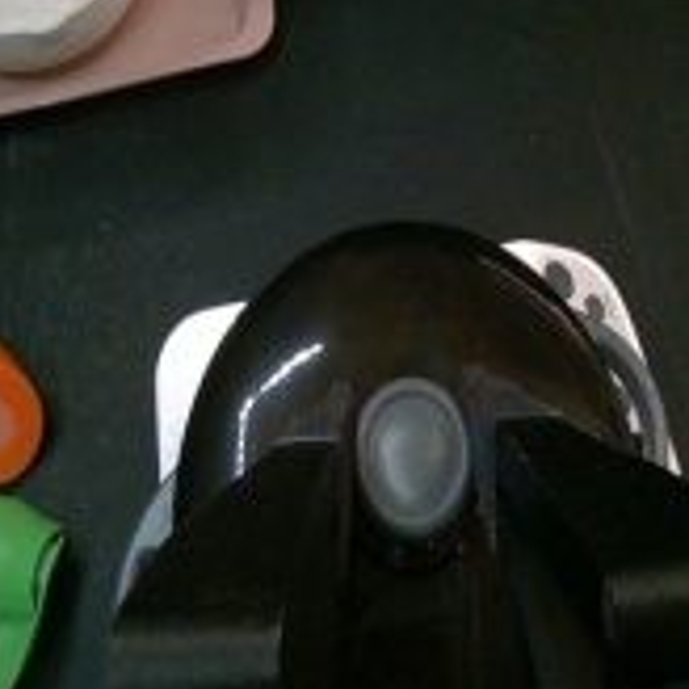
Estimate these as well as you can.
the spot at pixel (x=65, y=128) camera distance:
31.7 centimetres
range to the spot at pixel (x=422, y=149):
30.6 centimetres
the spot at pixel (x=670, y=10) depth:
32.6 centimetres
